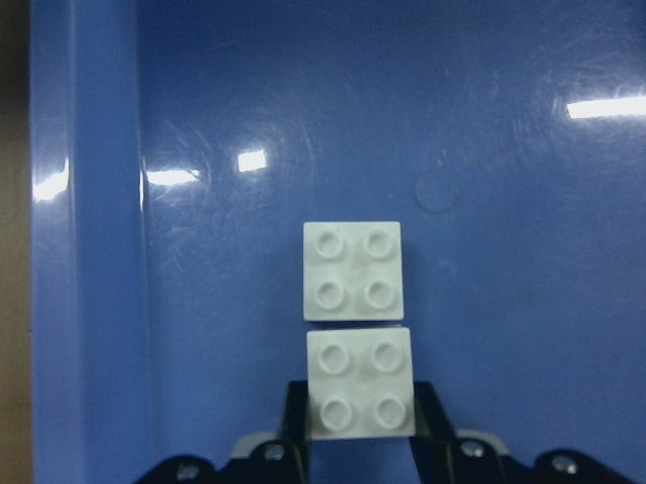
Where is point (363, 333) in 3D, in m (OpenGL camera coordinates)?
(0.011, -0.029, -0.145)

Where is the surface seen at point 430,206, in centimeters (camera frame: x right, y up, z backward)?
(3.8, 1.2, -17.3)

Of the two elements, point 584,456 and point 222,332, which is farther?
point 222,332

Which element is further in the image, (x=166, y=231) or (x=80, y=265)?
(x=166, y=231)

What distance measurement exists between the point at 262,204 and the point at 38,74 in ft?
0.276

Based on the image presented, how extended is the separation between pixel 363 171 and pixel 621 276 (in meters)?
0.101

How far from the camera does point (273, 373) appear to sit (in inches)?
6.37

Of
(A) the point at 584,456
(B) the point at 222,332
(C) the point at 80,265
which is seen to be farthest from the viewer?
(B) the point at 222,332

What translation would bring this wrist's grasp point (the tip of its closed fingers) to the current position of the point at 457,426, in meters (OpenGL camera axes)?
(0.033, -0.004, 0.000)

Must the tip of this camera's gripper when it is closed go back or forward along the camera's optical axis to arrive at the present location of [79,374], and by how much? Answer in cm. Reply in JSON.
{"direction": "back", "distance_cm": 2.1}

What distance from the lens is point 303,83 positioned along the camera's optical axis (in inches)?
7.11

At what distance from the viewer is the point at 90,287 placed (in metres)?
0.146

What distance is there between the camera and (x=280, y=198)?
0.173 m

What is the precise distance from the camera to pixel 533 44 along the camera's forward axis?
0.605 feet

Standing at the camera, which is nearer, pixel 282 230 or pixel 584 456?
pixel 584 456

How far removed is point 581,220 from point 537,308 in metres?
0.037

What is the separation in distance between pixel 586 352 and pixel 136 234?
0.544 feet

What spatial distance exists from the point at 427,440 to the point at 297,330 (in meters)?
0.057

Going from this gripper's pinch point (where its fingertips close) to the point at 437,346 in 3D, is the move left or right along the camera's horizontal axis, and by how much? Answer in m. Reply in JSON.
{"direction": "right", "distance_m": 0.027}

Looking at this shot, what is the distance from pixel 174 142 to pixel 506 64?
132 millimetres

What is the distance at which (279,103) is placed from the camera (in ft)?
0.587

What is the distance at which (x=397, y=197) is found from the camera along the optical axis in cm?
17.3

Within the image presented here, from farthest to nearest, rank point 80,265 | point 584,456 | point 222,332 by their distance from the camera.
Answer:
point 222,332 → point 80,265 → point 584,456

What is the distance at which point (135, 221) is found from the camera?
16.9 cm

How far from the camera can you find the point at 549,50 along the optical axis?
18.4cm

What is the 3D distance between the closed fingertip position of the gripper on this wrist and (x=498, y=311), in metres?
0.061

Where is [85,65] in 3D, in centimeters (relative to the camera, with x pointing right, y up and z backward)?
(-8.3, 5.9, -15.8)
